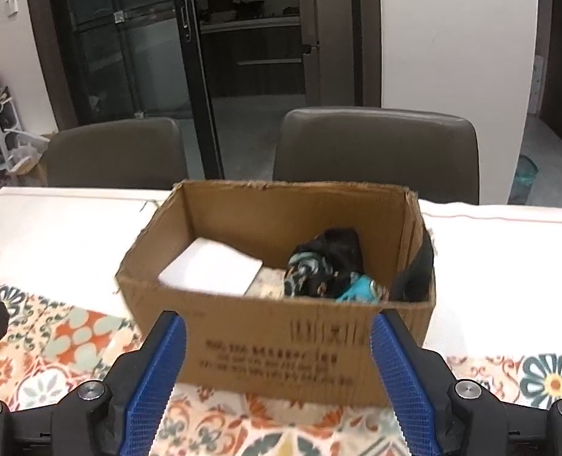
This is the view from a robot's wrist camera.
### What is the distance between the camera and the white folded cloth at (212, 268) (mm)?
368 millimeters.

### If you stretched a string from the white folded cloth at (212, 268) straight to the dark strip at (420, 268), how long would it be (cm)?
20.7 centimeters.

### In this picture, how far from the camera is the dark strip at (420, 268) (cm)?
24.2 centimeters.

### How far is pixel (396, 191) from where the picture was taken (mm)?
335 millimeters.

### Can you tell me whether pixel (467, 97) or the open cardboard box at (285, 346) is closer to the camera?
The open cardboard box at (285, 346).

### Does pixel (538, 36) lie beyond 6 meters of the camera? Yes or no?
No.

